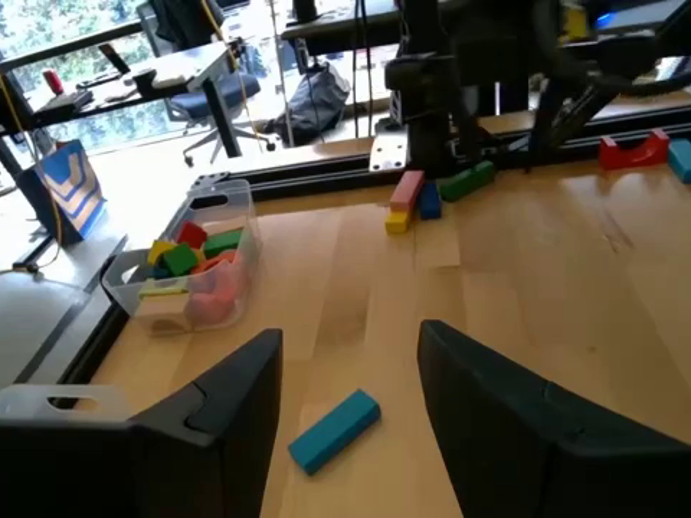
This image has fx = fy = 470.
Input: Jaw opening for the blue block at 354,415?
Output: approx. 2.5 centimeters
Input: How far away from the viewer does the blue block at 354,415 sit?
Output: approx. 36.3 centimeters
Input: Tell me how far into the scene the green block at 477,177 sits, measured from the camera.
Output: approx. 57.9 centimeters
